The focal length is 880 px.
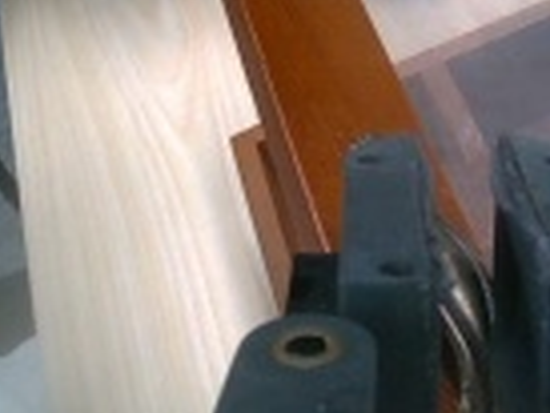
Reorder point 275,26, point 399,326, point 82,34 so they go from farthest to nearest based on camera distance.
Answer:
1. point 82,34
2. point 275,26
3. point 399,326

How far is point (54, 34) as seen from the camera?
40.8 cm

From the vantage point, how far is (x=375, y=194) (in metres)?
0.094

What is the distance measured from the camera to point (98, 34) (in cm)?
39.8

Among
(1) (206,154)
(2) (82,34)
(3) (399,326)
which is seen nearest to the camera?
(3) (399,326)

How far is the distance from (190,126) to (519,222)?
27.0 cm

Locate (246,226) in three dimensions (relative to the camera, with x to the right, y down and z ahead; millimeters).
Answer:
(-9, 7, 317)

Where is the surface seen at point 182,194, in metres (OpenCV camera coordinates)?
(-0.033, -0.005, 0.334)

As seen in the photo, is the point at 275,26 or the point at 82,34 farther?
the point at 82,34

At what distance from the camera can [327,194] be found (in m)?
0.149

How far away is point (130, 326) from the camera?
311 mm

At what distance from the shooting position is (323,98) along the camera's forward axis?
16.9 cm

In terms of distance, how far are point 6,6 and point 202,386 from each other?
23.6cm

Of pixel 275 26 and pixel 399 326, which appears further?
pixel 275 26

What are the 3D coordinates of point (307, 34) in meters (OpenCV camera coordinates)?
(0.007, -0.036, 0.181)

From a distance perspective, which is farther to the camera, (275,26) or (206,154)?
(206,154)

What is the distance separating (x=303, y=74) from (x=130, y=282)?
0.167 meters

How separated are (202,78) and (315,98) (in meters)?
0.199

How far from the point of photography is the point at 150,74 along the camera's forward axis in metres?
0.374

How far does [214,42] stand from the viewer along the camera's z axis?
1.219 ft

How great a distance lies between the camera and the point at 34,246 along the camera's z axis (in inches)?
13.60
